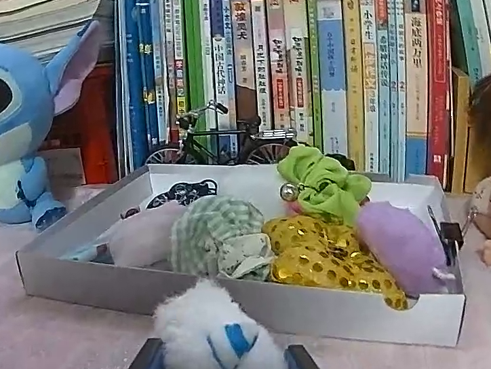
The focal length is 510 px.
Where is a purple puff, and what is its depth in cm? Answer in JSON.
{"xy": [400, 240], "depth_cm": 28.7}
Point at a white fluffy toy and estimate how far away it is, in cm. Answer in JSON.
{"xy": [211, 342], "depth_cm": 13.5}
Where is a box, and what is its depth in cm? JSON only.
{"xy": [367, 321], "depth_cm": 27.1}
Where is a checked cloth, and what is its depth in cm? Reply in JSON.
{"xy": [217, 232], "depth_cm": 33.3}
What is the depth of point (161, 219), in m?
0.355
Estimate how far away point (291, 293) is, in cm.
28.1
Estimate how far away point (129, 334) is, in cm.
30.4
